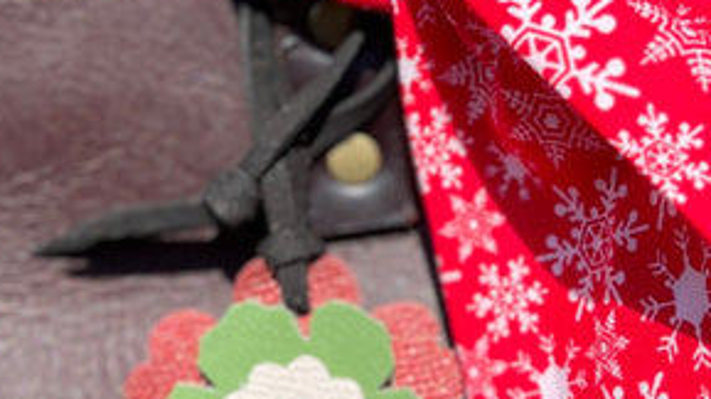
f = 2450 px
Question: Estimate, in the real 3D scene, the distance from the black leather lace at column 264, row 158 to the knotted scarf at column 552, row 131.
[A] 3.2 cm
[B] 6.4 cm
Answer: B

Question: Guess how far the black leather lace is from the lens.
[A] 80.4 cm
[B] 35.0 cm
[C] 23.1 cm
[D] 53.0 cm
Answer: D

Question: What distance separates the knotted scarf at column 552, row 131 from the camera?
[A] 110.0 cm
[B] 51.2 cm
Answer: B

